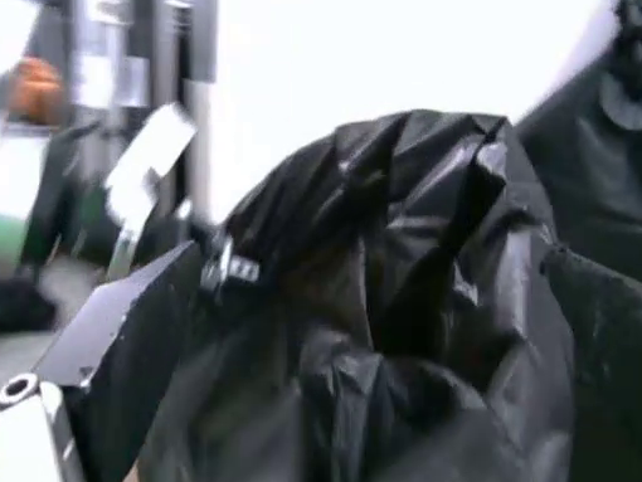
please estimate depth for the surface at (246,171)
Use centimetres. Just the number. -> 83.1
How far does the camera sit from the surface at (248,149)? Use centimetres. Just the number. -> 82.4
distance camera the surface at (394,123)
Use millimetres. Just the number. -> 321
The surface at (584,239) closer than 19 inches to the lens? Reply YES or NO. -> YES
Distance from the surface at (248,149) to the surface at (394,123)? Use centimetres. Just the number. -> 54.7
